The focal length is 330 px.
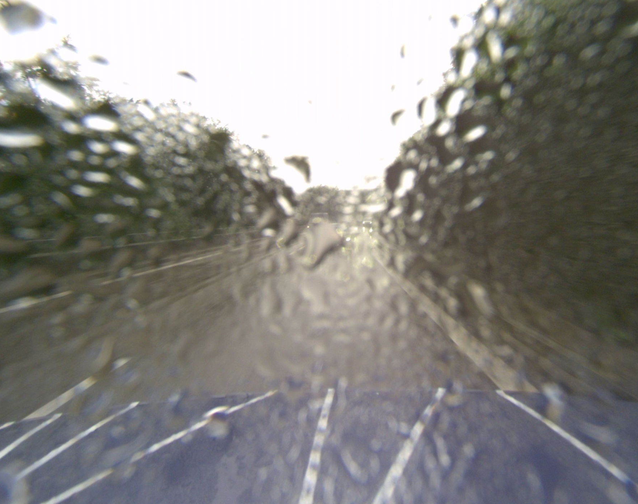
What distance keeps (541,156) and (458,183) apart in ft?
13.3

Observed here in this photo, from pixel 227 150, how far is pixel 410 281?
4202 centimetres

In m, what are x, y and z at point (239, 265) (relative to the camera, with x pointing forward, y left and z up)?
(13.33, 3.17, -0.48)

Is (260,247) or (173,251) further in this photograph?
(260,247)

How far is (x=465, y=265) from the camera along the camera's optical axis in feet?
25.6

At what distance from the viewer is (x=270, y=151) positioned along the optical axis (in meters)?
64.9

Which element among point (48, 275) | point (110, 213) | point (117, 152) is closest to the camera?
point (48, 275)

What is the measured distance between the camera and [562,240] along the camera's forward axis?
4606 millimetres

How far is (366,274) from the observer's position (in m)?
9.83

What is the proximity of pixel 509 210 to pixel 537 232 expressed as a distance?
46.7 inches

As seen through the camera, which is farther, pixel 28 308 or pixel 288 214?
pixel 288 214

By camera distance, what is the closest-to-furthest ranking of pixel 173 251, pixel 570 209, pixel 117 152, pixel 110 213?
pixel 570 209 < pixel 173 251 < pixel 110 213 < pixel 117 152

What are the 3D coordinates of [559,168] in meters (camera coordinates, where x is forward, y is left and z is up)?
(4.94, -3.81, 1.32)

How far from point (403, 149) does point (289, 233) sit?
19893mm

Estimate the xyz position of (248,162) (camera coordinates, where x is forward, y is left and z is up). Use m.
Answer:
(51.98, 11.22, 14.43)

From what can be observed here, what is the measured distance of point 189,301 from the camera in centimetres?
751

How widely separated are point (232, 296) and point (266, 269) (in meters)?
4.17

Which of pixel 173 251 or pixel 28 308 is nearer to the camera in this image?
pixel 28 308

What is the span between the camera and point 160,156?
38.5 m

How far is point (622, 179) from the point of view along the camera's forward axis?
3.77m

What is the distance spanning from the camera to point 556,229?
4.74 meters

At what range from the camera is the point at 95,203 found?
21.5 metres

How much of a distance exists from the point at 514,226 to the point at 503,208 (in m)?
0.64
